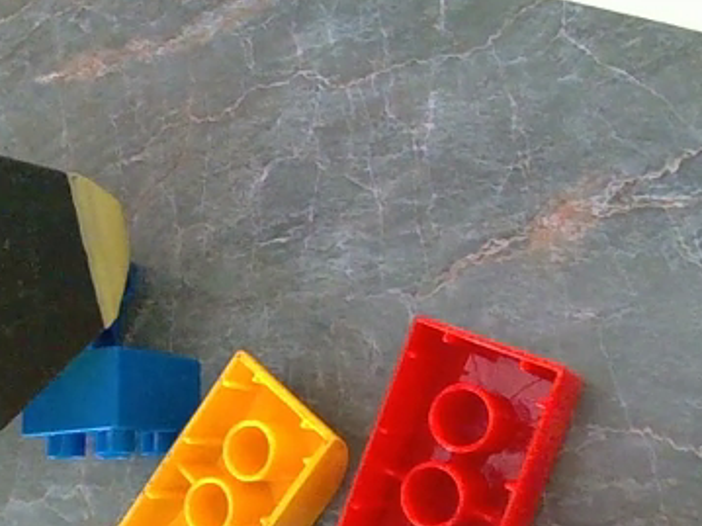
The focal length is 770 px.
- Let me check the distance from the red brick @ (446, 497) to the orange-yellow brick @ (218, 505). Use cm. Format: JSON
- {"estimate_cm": 5.4}
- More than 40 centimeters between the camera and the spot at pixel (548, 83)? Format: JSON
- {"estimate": false}
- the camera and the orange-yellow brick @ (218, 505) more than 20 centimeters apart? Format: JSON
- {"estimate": false}
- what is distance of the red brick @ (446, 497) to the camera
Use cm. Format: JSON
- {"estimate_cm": 14.9}
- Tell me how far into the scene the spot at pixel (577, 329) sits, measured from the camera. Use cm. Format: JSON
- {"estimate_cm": 16.0}
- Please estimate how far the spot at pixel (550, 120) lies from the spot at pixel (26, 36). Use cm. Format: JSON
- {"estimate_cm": 19.0}
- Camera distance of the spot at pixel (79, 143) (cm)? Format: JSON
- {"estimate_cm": 24.4}
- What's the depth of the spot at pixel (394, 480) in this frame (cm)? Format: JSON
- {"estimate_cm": 15.4}
